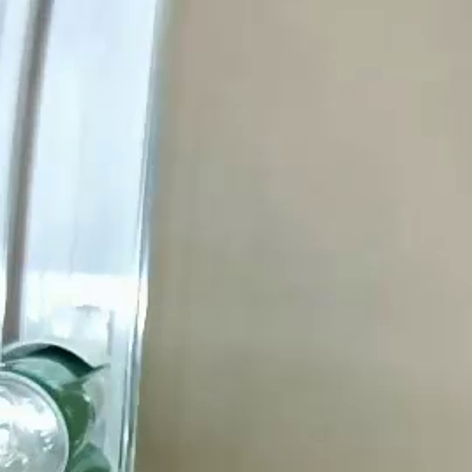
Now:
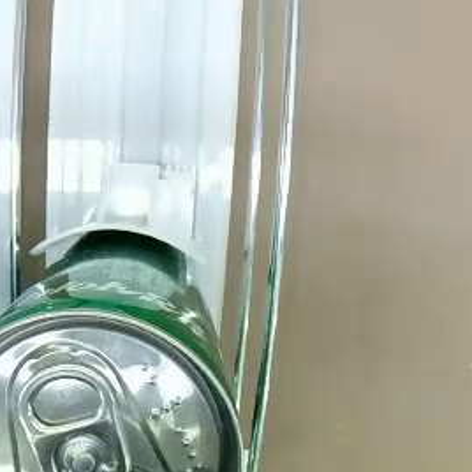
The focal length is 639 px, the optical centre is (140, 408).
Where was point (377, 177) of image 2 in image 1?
[238, 315]
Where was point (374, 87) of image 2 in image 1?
[236, 253]
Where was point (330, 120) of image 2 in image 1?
[205, 278]
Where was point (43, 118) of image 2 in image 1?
[20, 276]
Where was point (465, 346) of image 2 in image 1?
[311, 433]
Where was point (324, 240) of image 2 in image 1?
[201, 359]
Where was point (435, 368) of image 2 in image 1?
[288, 450]
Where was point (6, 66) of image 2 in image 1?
out of view
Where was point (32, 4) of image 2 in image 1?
[16, 200]
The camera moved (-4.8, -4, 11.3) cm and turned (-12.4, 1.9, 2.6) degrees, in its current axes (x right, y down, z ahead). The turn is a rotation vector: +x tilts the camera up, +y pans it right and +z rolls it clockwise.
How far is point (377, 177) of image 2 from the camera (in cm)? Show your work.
In image 1: (238, 315)
Lens distortion: too large to triangulate
Depth: about 21.0 cm
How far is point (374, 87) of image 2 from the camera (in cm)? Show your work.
In image 1: (236, 253)
Lens distortion: too large to triangulate
Depth: about 19.7 cm
